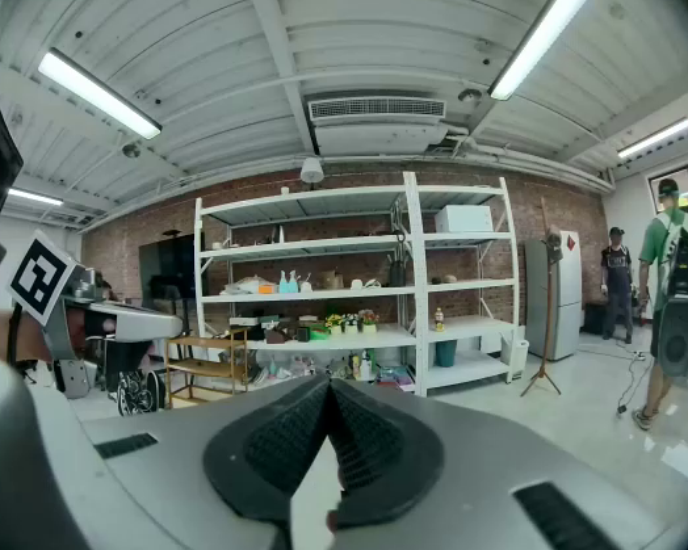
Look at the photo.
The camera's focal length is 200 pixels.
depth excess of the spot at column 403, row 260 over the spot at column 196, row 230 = 0.5 m.
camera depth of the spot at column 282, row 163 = 2.1 m.
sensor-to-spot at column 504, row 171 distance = 2.2 m.
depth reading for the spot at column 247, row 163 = 2.1 m.
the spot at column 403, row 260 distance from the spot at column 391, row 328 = 0.7 m.
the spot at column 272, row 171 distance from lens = 2.2 m.
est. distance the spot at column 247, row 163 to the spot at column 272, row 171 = 0.3 m.
